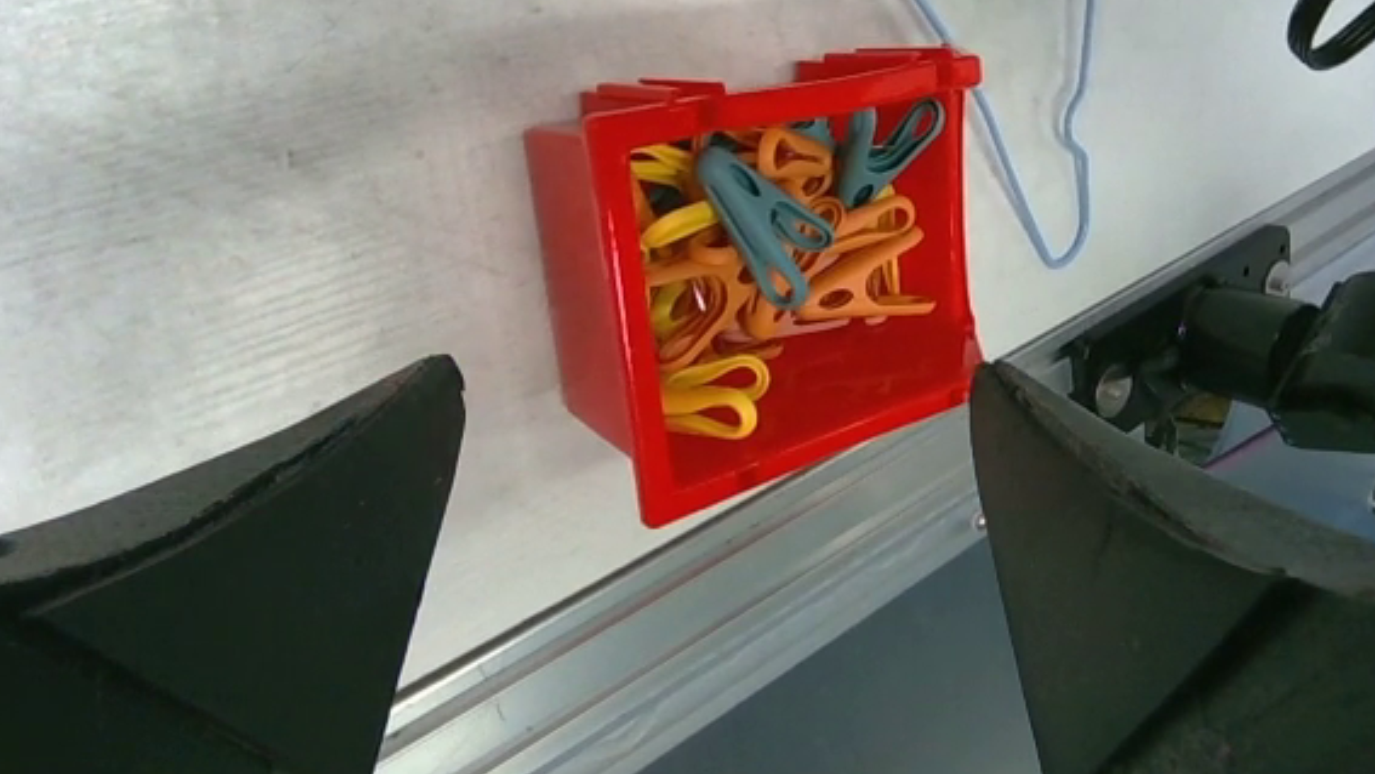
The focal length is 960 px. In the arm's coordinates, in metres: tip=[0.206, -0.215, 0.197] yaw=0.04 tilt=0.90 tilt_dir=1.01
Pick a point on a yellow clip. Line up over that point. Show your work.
Yellow clip: pixel (689, 391)
Going straight down, the gripper lands at: (409, 234)
Offset right in the picture ≈ 0.069 m
Offset up in the picture ≈ -0.049 m
Picture right, in the arm's axes = (cos(yaw), sin(yaw)) = (cos(0.04), sin(0.04)) = (0.999, 0.040)
Picture up, in the arm's axes = (-sin(yaw), cos(yaw)) = (-0.040, 0.999)
Move = offset right * picture right + offset up * picture up = 0.069 * (0.999, 0.040) + (-0.049) * (-0.040, 0.999) = (0.071, -0.046) m
Goal = tip + move = (0.206, -0.215) + (0.071, -0.046) = (0.277, -0.261) m
Distance to move = sqrt(0.071^2 + (-0.046)^2) = 0.085 m
Lined up already (within 0.02 m)? 0.085 >= 0.02, so no
